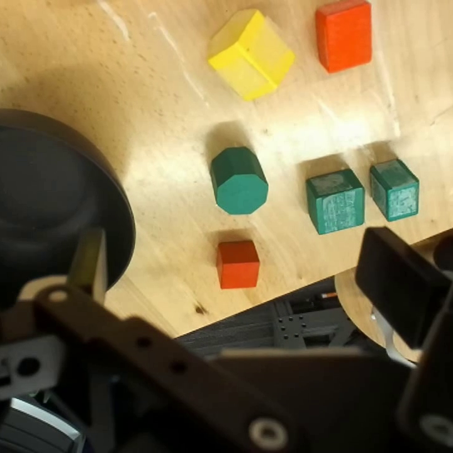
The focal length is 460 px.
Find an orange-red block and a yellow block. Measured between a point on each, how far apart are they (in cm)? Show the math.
Orange-red block: at (332, 21), depth ≈ 30.4 cm
Yellow block: at (254, 46), depth ≈ 29.7 cm
Gap in the image plane ≈ 5.6 cm
Depth gap = 30.4 - 29.7 = 0.7 cm
Straight-line distance = √(gap in the image plane² + depth gap²) = √(5.6² + 0.7²) = 5.6 cm
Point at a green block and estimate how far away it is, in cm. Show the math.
Position in the image: (335, 190)
Edges: (308, 208), (364, 194)
Apparent size = √((364 - 308)² + (208 - 194)²) = 58 px
Physical size ≈ 4.5 cm
Depth = focal length × physical size / apparent size = 460 × 4.5 / 58 = 35.7 cm
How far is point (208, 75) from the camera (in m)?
0.326
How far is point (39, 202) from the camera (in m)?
0.371
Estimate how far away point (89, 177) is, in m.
0.356
